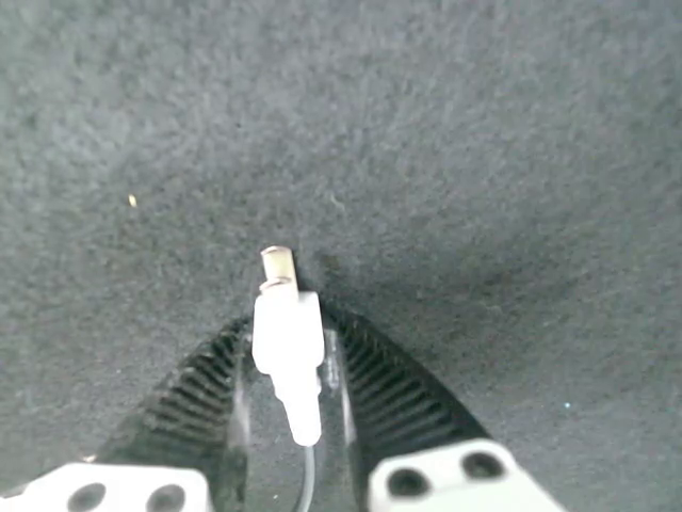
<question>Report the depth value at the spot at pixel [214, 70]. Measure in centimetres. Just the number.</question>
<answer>10.6</answer>
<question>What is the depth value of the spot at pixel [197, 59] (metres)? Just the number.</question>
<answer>0.104</answer>
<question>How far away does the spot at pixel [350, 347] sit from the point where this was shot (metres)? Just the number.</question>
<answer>0.115</answer>
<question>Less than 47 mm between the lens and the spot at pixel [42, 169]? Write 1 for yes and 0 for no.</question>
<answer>0</answer>
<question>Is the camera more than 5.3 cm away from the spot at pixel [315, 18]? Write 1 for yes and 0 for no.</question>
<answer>1</answer>
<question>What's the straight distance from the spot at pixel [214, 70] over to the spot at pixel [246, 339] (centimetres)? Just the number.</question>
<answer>6.2</answer>
